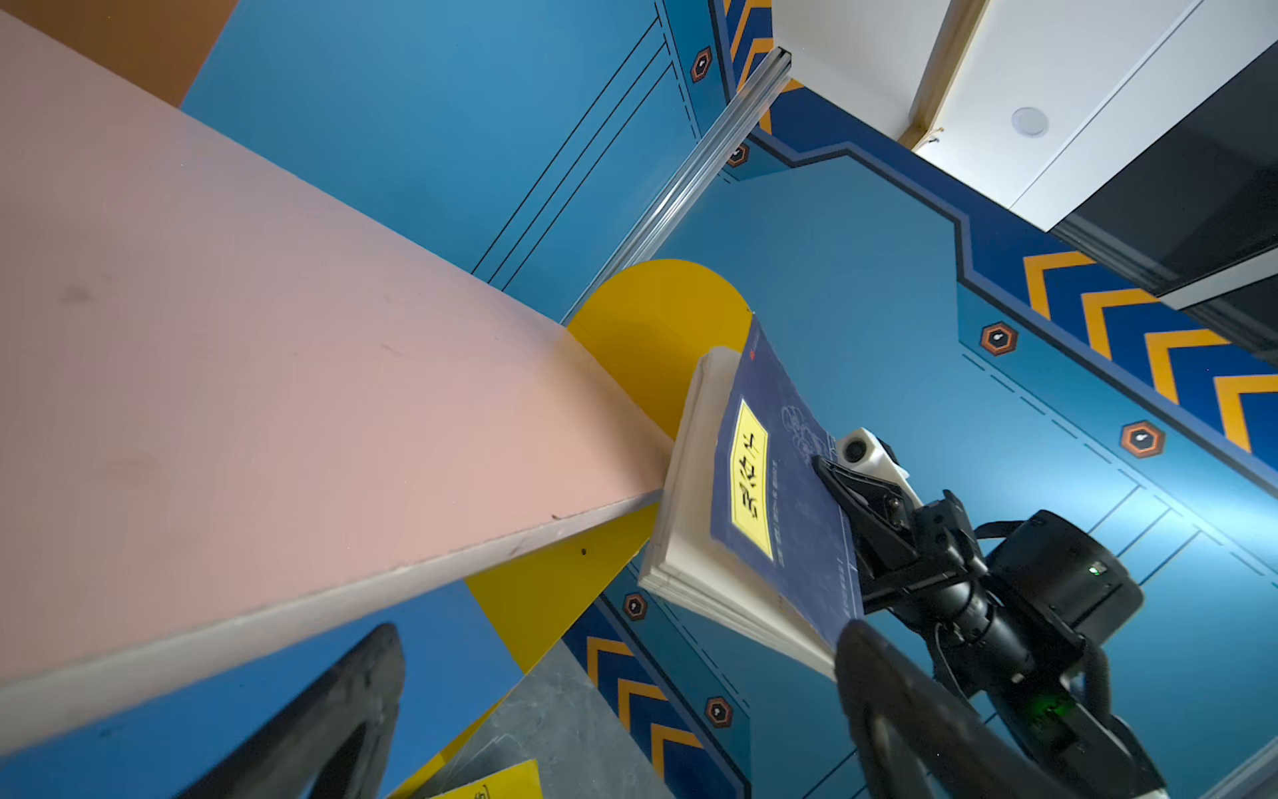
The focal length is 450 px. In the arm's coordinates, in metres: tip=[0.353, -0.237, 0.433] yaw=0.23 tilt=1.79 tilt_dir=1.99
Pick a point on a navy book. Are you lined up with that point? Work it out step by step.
Navy book: at (779, 520)
Spot straight below the gripper: (581, 693)
Gap right in the image ≈ 0.090 m
Gap up in the image ≈ 0.138 m
Image right, in the arm's axes = (cos(yaw), sin(yaw)) = (cos(0.23), sin(0.23)) = (0.974, 0.228)
Image up, in the arm's axes = (-sin(yaw), cos(yaw)) = (-0.228, 0.974)
Move = gap right × image right + gap up × image up = 0.090 × (0.974, 0.228) + 0.138 × (-0.228, 0.974) = (0.056, 0.155) m
New position = tip + move = (0.353, -0.237) + (0.056, 0.155) = (0.409, -0.082) m
Length of the move = √(0.056² + 0.155²) = 0.165 m
Lined up (within 0.02 m)? 0.165 ≥ 0.02, so no
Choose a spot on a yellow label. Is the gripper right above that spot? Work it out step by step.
Yellow label: at (752, 437)
Spot straight below the gripper: (581, 693)
Gap right in the image ≈ 0.061 m
Gap up in the image ≈ 0.168 m
Image right, in the arm's axes = (cos(yaw), sin(yaw)) = (cos(0.23), sin(0.23)) = (0.974, 0.228)
Image up, in the arm's axes = (-sin(yaw), cos(yaw)) = (-0.228, 0.974)
Move = gap right × image right + gap up × image up = 0.061 × (0.974, 0.228) + 0.168 × (-0.228, 0.974) = (0.021, 0.178) m
New position = tip + move = (0.353, -0.237) + (0.021, 0.178) = (0.374, -0.059) m
Length of the move = √(0.021² + 0.178²) = 0.179 m
Lined up (within 0.02 m)? 0.179 ≥ 0.02, so no
